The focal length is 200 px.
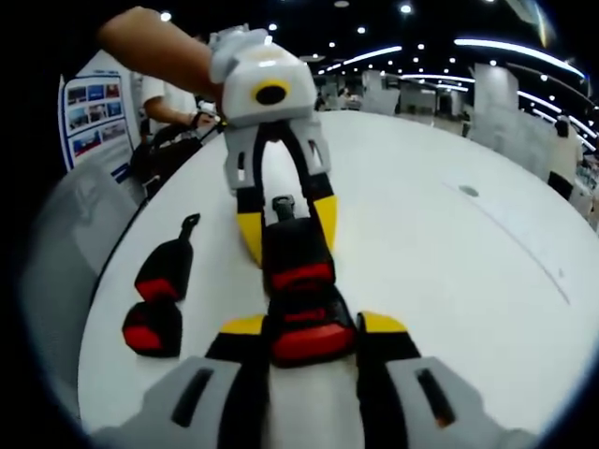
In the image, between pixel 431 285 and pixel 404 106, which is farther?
pixel 404 106

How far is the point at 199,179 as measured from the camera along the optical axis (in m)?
0.41

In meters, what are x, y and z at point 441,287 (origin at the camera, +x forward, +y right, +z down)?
(0.129, 0.110, 0.048)

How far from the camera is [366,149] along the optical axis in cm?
43.2

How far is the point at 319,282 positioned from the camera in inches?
5.02

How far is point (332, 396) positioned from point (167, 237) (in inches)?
10.73

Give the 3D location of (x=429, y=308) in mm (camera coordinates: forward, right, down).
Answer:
(118, 91, 59)

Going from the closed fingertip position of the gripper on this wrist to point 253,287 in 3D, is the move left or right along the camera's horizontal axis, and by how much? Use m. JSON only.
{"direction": "left", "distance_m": 0.048}

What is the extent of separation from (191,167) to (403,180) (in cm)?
57.6

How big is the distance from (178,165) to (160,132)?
23.2cm

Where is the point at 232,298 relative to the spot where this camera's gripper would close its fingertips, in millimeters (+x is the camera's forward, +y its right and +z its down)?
(21, -64, -5)

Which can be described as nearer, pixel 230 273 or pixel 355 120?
pixel 230 273

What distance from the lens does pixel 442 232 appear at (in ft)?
0.59

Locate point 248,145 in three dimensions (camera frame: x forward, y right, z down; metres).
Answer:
(0.152, -0.049, -0.071)

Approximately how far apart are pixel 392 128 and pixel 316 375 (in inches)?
32.50

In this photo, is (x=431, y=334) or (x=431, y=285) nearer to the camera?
(x=431, y=334)

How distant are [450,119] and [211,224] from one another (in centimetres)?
595.8

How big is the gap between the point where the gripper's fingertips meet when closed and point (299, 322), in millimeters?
30

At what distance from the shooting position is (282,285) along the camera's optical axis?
0.416 feet

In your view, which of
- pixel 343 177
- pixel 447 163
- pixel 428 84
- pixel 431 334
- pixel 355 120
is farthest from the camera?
pixel 428 84

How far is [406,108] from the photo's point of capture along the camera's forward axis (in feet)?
13.96

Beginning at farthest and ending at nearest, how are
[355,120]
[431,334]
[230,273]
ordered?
[355,120] → [230,273] → [431,334]

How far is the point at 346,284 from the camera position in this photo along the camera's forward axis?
148 millimetres

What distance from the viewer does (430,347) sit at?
0.310 ft

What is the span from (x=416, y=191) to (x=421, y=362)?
257 millimetres

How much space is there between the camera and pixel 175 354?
99 millimetres

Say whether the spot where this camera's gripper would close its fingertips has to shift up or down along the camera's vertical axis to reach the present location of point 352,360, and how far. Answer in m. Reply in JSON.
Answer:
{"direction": "down", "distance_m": 0.019}
